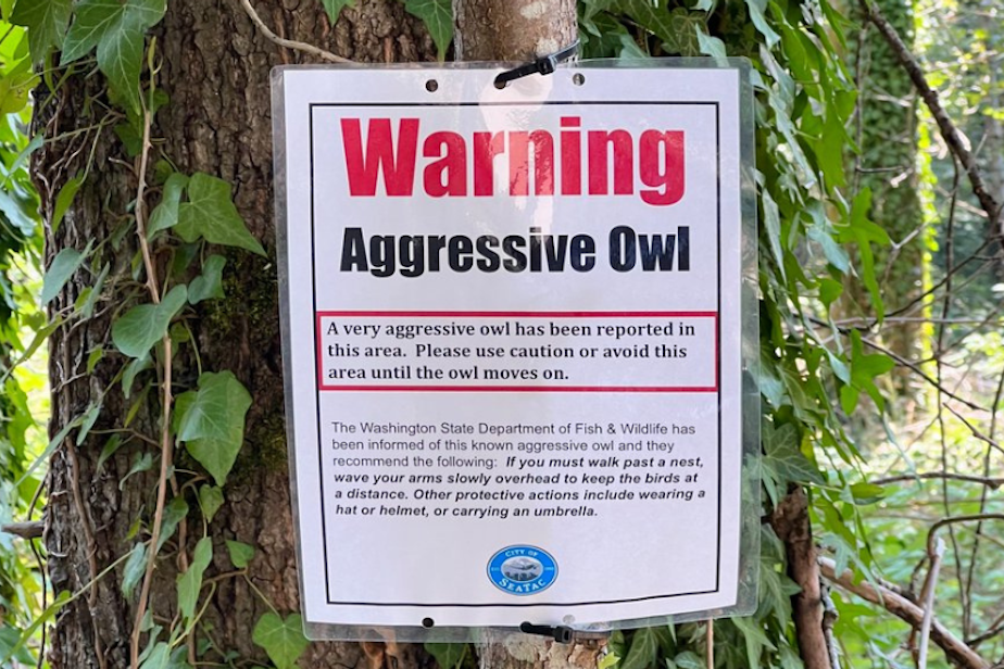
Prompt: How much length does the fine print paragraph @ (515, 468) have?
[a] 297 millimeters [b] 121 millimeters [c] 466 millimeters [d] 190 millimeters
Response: [d]

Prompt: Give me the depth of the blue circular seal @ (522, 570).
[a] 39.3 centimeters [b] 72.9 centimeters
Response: [b]

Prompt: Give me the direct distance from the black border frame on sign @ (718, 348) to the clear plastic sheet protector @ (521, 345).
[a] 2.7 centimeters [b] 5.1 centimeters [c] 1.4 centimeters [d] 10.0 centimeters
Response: [d]

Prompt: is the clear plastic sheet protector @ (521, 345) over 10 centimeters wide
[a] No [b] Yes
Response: [b]

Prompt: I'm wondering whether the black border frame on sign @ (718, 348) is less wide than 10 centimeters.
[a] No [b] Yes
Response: [a]

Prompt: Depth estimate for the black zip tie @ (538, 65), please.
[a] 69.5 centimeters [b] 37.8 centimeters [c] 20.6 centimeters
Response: [a]

